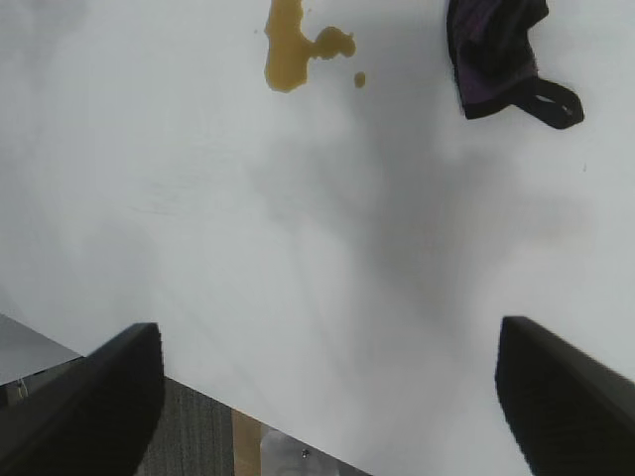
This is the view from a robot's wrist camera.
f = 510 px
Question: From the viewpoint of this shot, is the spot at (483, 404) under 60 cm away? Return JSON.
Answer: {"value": true}

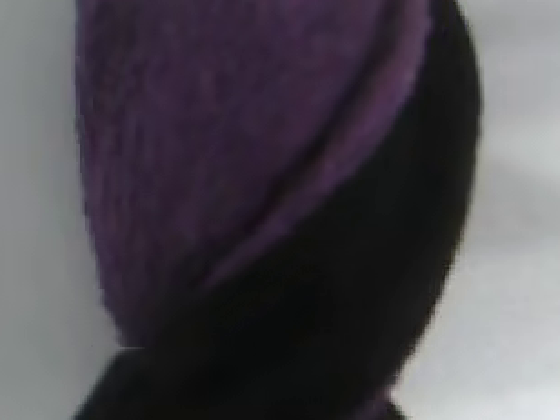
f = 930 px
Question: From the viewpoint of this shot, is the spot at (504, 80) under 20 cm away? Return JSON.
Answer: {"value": true}

